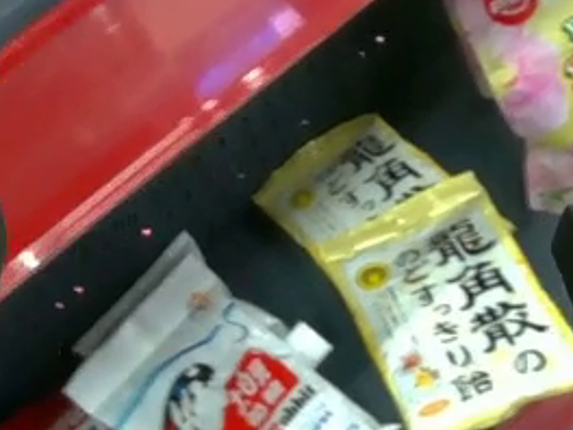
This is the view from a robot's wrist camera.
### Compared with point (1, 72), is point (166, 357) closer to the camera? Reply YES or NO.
NO

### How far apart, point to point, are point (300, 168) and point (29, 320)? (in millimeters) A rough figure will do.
Roughly 267 mm in a straight line.

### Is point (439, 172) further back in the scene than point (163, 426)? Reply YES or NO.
YES

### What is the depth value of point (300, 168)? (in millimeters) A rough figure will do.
Approximately 641 mm.

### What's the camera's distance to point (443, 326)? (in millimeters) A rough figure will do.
The depth is 507 mm.

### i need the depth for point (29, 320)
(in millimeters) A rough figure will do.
Roughly 581 mm.

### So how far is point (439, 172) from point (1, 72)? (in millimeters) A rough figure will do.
481 mm or so.

